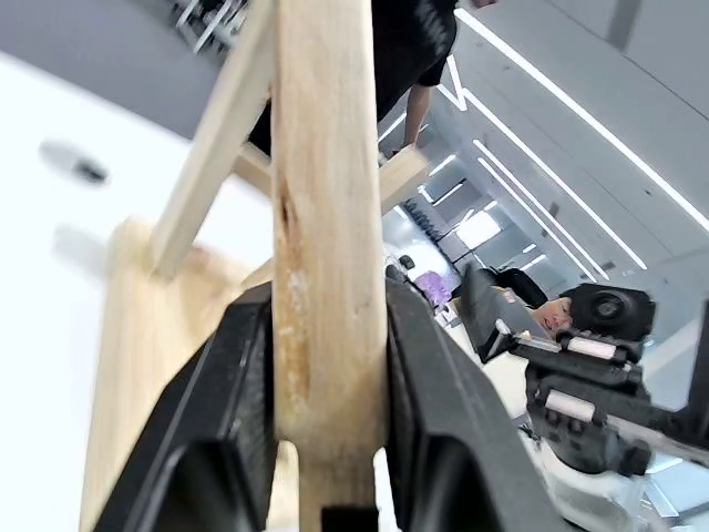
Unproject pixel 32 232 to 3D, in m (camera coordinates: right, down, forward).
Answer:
(-0.187, -0.029, 0.193)

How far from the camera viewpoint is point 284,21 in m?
0.07

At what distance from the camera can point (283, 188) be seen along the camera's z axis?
67mm

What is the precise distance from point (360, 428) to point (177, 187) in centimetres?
21.9

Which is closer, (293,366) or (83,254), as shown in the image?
(293,366)

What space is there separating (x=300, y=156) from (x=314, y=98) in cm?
1.3

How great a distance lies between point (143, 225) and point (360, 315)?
25.1 centimetres

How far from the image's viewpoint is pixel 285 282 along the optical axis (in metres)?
0.07

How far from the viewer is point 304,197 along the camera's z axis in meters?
0.07

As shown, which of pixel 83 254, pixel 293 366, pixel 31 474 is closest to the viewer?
pixel 293 366

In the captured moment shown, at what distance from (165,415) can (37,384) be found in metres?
0.16

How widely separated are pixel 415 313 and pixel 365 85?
1.95 inches

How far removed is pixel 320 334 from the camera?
0.07 meters

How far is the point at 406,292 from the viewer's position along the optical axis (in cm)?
7.7

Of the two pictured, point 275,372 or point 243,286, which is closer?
point 275,372

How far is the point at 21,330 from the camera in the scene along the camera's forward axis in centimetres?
16.3

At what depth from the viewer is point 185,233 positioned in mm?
233

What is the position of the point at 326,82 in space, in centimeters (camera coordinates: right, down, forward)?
(-0.6, -4.2, 7.1)

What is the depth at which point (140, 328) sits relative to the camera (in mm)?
198

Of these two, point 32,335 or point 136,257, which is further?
point 136,257

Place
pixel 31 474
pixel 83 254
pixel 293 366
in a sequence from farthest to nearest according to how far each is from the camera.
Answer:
pixel 83 254
pixel 31 474
pixel 293 366

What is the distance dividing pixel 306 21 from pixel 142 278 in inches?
8.04

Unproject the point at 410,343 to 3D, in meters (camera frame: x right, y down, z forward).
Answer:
(0.010, 0.011, 0.061)
